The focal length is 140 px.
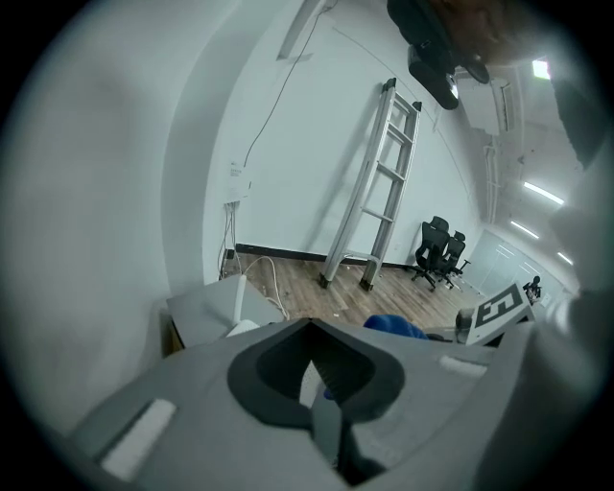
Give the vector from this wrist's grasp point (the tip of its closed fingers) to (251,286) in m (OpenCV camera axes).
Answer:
(-0.167, 0.058, 0.267)

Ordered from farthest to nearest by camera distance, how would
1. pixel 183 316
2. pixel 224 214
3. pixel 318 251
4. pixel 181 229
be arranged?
1. pixel 318 251
2. pixel 224 214
3. pixel 181 229
4. pixel 183 316

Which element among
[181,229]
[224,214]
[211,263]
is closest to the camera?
[181,229]

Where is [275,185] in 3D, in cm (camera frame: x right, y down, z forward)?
(-25.3, -45.7, 102.6)

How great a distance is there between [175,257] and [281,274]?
2.679 feet

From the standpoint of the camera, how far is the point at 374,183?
1.295 meters

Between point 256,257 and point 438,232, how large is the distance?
7.884 ft

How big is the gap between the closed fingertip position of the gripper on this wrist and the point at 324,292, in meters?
1.017

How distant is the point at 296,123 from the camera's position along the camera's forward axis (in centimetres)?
84.3

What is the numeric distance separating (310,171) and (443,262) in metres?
2.442

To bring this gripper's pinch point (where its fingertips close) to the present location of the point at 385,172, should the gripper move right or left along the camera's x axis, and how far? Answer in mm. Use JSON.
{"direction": "right", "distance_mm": 592}

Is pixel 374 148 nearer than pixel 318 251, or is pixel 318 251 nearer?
pixel 374 148

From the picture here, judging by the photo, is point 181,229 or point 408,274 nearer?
point 181,229

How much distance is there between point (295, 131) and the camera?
87.5 centimetres

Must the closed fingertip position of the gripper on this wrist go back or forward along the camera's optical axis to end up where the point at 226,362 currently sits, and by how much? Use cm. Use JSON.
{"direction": "back", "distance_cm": 6.4}

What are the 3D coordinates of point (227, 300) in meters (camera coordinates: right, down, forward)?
(-0.196, 0.131, 0.309)

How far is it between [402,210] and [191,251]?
2013 mm

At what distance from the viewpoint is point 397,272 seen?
2035mm

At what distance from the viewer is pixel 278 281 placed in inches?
39.72

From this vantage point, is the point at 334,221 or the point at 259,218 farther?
the point at 334,221

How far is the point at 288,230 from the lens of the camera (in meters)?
1.233

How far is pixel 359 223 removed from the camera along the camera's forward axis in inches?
55.10

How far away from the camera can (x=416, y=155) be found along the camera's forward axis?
51.10 inches

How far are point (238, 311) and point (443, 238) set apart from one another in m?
2.509

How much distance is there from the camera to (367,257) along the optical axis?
1177 millimetres

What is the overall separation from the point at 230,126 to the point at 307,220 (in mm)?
960

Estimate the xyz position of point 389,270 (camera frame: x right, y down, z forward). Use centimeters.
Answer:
(117.4, 36.6, 196.9)
